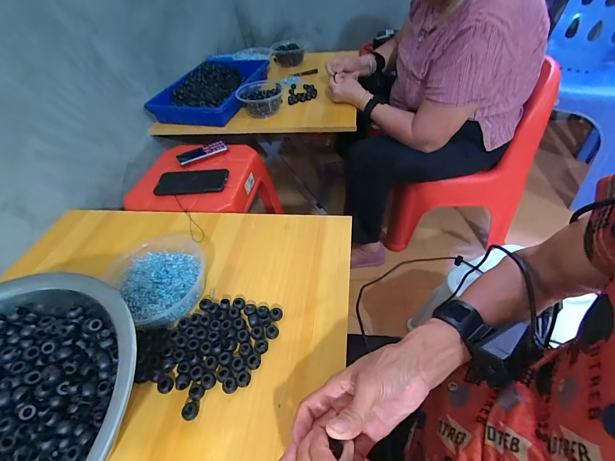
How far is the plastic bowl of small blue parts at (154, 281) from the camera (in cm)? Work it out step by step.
Opposite edges: (125, 303), (202, 251)
Real span ≈ 13.8 cm
Span in the image = √((202 − 125)² + (303 − 251)²) = 93 px
Focal length ≈ 300 px
Distance = focal length × real span / span in the image = 300 × 13.8 / 93 = 44.5 cm
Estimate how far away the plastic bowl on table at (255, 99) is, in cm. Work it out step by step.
Opposite edges: (234, 94), (282, 94)
Real span ≈ 13.2 cm
Span in the image = 282 − 234 = 48 px
Distance = focal length × real span / span in the image = 300 × 13.2 / 48 = 82.5 cm
